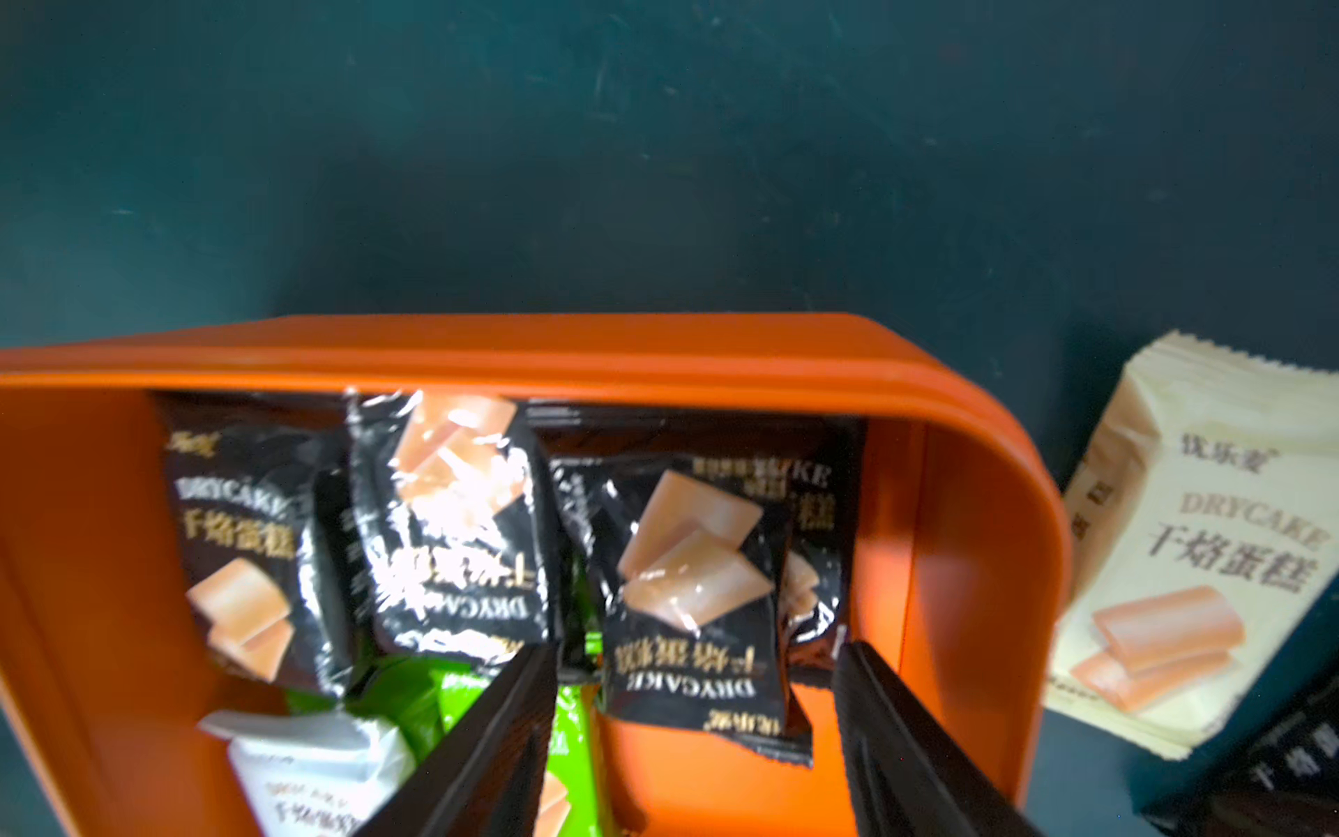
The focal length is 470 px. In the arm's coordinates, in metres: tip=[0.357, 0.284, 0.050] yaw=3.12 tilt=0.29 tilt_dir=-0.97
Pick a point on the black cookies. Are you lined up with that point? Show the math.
Black cookies: at (694, 580)
Spot straight below the gripper: (700, 675)
Offset right in the picture ≈ -0.001 m
Offset up in the picture ≈ 0.022 m
Picture right, in the arm's axes = (cos(yaw), sin(yaw)) = (cos(3.12), sin(3.12)) = (-1.000, 0.022)
Picture up, in the arm's axes = (-sin(yaw), cos(yaw)) = (-0.022, -1.000)
Move = offset right · picture right + offset up · picture up = -0.001 · (-1.000, 0.022) + 0.022 · (-0.022, -1.000) = (0.001, -0.022) m
Target = tip + move = (0.357, 0.284) + (0.001, -0.022) = (0.358, 0.262) m
Distance to move = √(0.001² + (-0.022)²) = 0.022 m
Lined up (within 0.02 m)? 0.022 ≥ 0.02, so no
